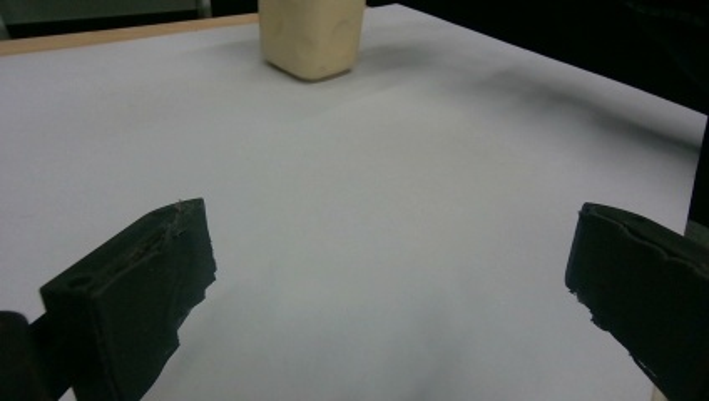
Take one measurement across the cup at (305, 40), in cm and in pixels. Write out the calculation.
Actual size: about 9.6 cm
Opposite edges: (261, 40), (358, 40)
Size in pixels = 358 - 261 = 97 px
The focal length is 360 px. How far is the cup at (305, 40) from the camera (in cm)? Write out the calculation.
Depth = focal length * actual size / size in pixels = 360 * 9.6 / 97 = 35.6 cm
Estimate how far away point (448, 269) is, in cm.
20.4
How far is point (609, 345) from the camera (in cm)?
18.2
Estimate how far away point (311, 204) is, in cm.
22.9
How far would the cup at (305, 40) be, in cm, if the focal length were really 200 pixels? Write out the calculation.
Depth = focal length * actual size / size in pixels = 200 * 9.6 / 97 = 19.8 cm
